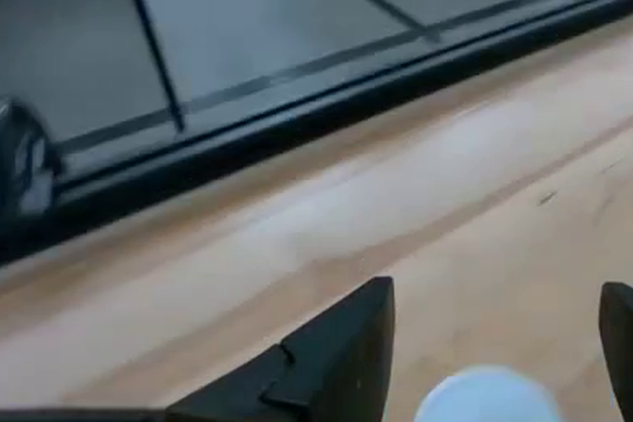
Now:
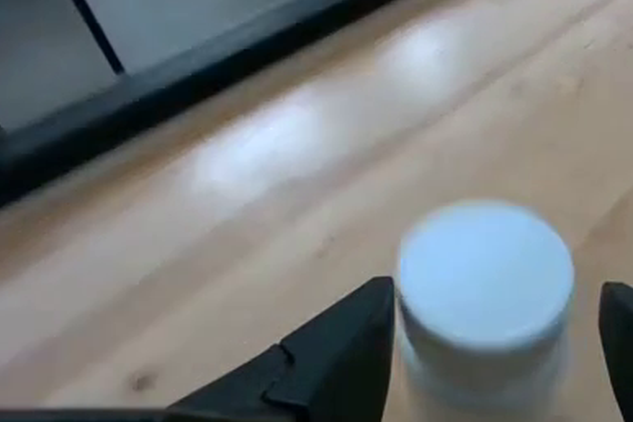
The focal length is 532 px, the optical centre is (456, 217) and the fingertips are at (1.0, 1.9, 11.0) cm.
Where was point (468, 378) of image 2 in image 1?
out of view
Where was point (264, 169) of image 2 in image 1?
[298, 244]
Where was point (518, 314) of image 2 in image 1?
out of view
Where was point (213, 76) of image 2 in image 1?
[262, 143]
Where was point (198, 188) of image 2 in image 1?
[236, 253]
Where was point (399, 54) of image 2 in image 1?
[439, 144]
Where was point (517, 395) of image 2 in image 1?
out of view
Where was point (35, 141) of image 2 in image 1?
[91, 188]
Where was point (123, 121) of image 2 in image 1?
[172, 179]
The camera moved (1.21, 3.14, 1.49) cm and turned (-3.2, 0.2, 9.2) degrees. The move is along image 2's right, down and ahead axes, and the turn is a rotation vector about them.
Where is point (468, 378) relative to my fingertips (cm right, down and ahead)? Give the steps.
Match in image 1: out of view, so can't triangulate
Depth by eye ≈ 11.0 cm
Right of the camera = (x − centre x) × depth ÷ focal length = (468 − 456) × 11.0 ÷ 532 = 0.2 cm
Down from the camera = (y − centre y) × depth ÷ focal length = (378 − 217) × 11.0 ÷ 532 = 3.3 cm
From the fingertips = (right, down, depth) − fingertips = (0.2, 3.3, 11.0) − (1.0, 1.9, 11.0) = (-0.8, 1.4, 0.0) cm
Between the fingers? maybe
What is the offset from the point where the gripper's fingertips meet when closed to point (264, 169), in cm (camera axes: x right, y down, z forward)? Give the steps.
Match in image 1: (298, 244)
Lens distortion: small
With the camera's turn undone = (298, 244) rotated by (3.2, -0.2, -9.2) degrees = (300, 239)
Disparity in y = 239 − 169 = 70 px
Pixels from centre = 239 − 217 = 22 px
Depth = (focal length × move down − pixels from centre × move ahead) ÷ disparity = (532 × 3.14 − 22 × 1.49) ÷ 70 = (1670.48 − 32.78) ÷ 70 = 1637.7 ÷ 70 = 23.4 cm
Right of the camera = (x − centre x) × depth ÷ focal length = (264 − 456) × 23.4 ÷ 532 = -8.4 cm
Down from the camera = (y − centre y) × depth ÷ focal length = (169 − 217) × 23.4 ÷ 532 = -2.1 cm
From the fingertips = (right, down, depth) − fingertips = (-8.4, -2.1, 23.4) − (1.0, 1.9, 11.0) = (-9.4, -4.0, 12.4) cm
Between the fingers? no
